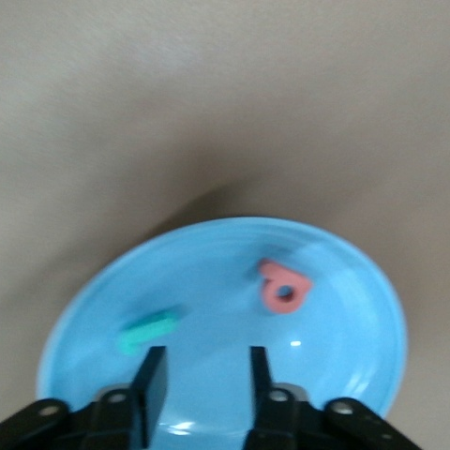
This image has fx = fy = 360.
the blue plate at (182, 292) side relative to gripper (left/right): Left.
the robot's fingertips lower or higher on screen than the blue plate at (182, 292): Lower.
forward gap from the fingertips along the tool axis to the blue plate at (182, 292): 1.2 inches.
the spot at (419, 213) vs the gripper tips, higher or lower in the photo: Higher.
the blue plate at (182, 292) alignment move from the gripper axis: Left 0.6 inches and up 1.0 inches.
